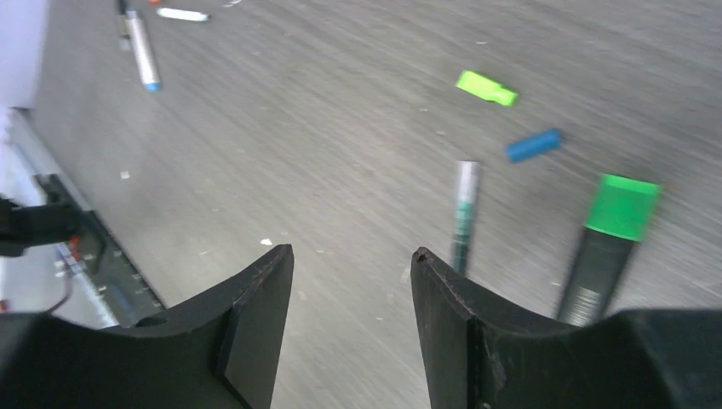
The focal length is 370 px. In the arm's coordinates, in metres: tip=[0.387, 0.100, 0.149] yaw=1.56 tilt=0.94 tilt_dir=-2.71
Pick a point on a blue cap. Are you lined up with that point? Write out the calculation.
Blue cap: at (545, 141)
Spot straight below the gripper: (448, 223)
Offset right in the image ≈ 0.063 m
Offset up in the image ≈ 0.055 m
Image right, in the arm's axes = (cos(yaw), sin(yaw)) = (cos(1.56), sin(1.56)) = (0.011, 1.000)
Image up, in the arm's axes = (-sin(yaw), cos(yaw)) = (-1.000, 0.011)
Move = offset right × image right + offset up × image up = 0.063 × (0.011, 1.000) + 0.055 × (-1.000, 0.011) = (-0.054, 0.064) m
Target = tip + move = (0.387, 0.100) + (-0.054, 0.064) = (0.333, 0.164) m
Length of the move = √((-0.054)² + 0.064²) = 0.084 m
Lined up (within 0.02 m)? 0.084 ≥ 0.02, so no
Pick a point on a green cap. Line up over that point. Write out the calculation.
Green cap: at (627, 196)
Spot straight below the gripper: (448, 223)
Offset right in the image ≈ 0.106 m
Offset up in the image ≈ 0.022 m
Image right, in the arm's axes = (cos(yaw), sin(yaw)) = (cos(1.56), sin(1.56)) = (0.011, 1.000)
Image up, in the arm's axes = (-sin(yaw), cos(yaw)) = (-1.000, 0.011)
Move = offset right × image right + offset up × image up = 0.106 × (0.011, 1.000) + 0.022 × (-1.000, 0.011) = (-0.021, 0.106) m
Target = tip + move = (0.387, 0.100) + (-0.021, 0.106) = (0.366, 0.206) m
Length of the move = √((-0.021)² + 0.106²) = 0.108 m
Already lined up (within 0.02 m)? 0.108 ≥ 0.02, so no
